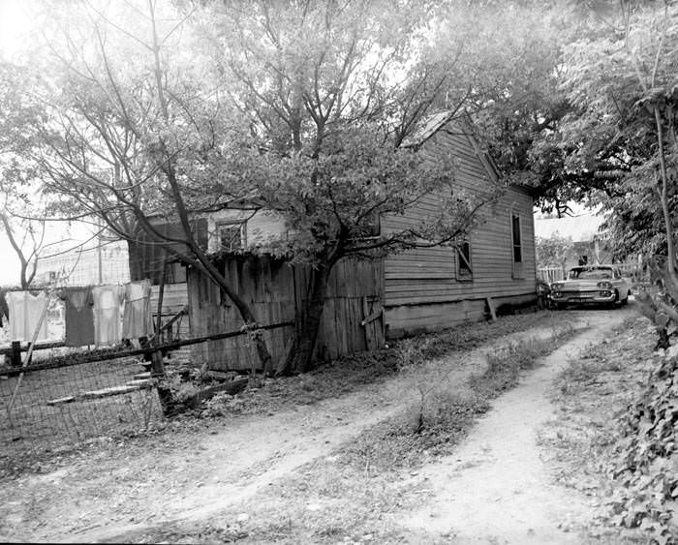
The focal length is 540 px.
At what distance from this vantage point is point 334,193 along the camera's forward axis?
26.6 ft

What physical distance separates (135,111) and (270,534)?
7.25 metres

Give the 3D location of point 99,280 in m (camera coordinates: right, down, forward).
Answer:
(-8.23, 0.27, 18.53)

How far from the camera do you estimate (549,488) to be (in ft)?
12.8

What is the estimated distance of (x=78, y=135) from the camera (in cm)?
1016

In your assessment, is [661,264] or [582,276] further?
[582,276]

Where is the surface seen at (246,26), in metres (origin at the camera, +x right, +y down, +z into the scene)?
(-1.41, -3.75, 8.23)

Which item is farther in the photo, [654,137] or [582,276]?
[582,276]

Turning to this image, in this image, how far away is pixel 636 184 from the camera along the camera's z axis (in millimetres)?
9633

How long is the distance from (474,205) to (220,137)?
177 inches

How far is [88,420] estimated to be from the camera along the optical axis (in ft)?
24.4

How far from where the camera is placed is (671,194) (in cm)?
966

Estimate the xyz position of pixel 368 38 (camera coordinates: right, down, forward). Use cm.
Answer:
(47, -376, 866)

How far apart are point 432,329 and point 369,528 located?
1091 cm

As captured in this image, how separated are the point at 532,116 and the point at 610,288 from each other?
1022 cm

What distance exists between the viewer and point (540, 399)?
650 cm

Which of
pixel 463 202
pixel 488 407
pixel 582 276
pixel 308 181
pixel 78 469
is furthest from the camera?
pixel 582 276

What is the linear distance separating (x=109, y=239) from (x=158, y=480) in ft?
28.9

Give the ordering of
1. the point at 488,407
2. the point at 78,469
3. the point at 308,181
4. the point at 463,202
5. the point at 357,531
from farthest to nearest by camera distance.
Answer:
the point at 463,202, the point at 308,181, the point at 488,407, the point at 78,469, the point at 357,531

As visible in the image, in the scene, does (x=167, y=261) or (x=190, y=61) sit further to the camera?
(x=167, y=261)

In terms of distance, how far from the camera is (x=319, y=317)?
9.74m

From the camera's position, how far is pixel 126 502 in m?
4.48

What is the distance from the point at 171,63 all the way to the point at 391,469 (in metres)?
6.82
